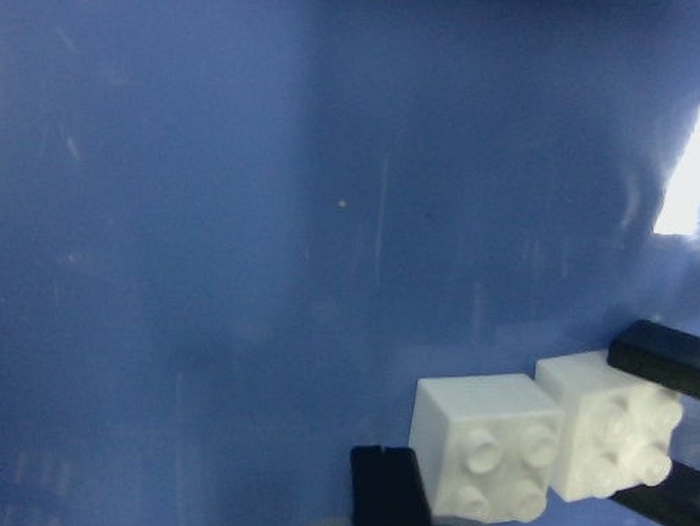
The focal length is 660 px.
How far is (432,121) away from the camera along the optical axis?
0.151 meters

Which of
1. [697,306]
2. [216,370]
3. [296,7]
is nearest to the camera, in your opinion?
[296,7]

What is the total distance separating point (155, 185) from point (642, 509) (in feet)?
0.501

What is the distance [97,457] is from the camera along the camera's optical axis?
154mm

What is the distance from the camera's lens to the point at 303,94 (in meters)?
0.140

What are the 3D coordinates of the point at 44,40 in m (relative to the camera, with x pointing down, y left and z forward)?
(-0.042, 0.058, 0.123)

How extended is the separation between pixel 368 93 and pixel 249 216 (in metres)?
0.038

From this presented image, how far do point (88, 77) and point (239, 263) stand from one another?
0.163ft

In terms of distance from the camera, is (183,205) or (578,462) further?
(578,462)

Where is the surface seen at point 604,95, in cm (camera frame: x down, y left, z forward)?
(-4.1, -6.2, 16.1)

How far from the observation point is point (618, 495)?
0.187 metres

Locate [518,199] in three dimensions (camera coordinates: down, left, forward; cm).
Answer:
(-1.6, -4.2, 16.4)

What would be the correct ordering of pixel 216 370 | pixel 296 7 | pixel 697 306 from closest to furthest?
pixel 296 7, pixel 216 370, pixel 697 306

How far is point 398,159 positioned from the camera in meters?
0.152

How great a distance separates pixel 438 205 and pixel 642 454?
0.284ft

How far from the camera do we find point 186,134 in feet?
0.446

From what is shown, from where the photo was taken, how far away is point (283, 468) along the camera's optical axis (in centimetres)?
17.1

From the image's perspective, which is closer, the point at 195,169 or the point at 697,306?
the point at 195,169

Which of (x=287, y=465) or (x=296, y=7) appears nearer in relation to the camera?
(x=296, y=7)

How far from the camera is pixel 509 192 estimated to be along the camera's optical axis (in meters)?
0.163

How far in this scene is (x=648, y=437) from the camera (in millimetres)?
176

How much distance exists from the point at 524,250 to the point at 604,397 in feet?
0.138

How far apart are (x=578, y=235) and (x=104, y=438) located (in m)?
0.128
